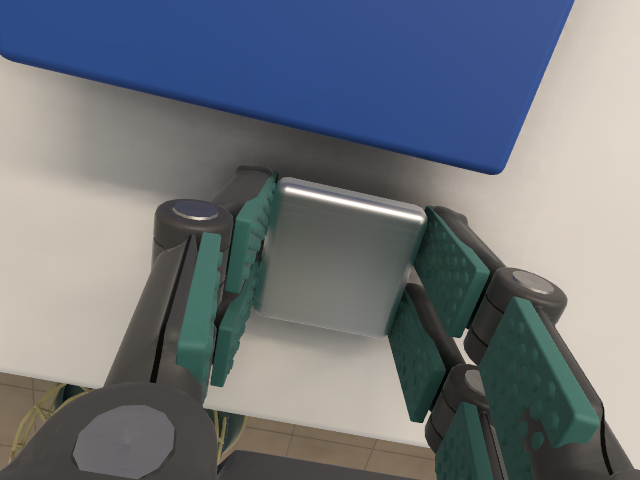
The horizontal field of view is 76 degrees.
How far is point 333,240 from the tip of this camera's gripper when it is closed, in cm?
1.2

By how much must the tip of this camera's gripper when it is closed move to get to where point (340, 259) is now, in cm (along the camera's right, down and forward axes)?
(0.1, -0.6, 0.3)

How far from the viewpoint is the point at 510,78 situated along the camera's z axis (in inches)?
3.84

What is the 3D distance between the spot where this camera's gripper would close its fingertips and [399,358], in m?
0.034

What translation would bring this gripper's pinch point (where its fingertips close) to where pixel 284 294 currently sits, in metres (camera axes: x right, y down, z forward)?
(-0.017, 0.006, 0.009)

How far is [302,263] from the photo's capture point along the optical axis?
13.3 centimetres

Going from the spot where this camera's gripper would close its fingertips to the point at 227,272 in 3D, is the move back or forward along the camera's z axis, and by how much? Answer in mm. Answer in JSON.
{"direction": "back", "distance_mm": 33}

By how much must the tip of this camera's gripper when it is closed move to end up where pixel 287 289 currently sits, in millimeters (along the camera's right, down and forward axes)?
(-16, 5, 8)

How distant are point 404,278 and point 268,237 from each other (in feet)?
0.153

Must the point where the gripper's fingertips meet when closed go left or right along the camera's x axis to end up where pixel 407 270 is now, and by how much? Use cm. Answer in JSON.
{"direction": "right", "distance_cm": 2.3}

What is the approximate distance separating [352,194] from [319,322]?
0.046 meters

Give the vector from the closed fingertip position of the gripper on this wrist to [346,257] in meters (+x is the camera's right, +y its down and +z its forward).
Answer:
(0.003, -0.006, 0.003)

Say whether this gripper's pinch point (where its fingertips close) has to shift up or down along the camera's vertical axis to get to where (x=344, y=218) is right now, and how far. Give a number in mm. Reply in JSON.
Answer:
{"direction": "up", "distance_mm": 19}

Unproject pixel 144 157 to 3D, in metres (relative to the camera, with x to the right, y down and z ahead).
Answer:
(-0.062, -0.029, 0.143)

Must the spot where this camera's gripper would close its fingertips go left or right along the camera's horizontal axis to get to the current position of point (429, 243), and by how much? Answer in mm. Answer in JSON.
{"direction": "right", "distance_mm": 29}

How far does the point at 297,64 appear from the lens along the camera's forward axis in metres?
0.097

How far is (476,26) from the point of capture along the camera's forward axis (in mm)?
93

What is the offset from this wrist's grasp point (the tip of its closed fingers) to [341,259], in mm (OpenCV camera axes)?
(2, -6, 3)

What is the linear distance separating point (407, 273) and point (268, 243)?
1.84 inches

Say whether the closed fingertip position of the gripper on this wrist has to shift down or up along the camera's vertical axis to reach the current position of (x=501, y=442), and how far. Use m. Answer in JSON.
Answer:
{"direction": "down", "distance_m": 0.023}
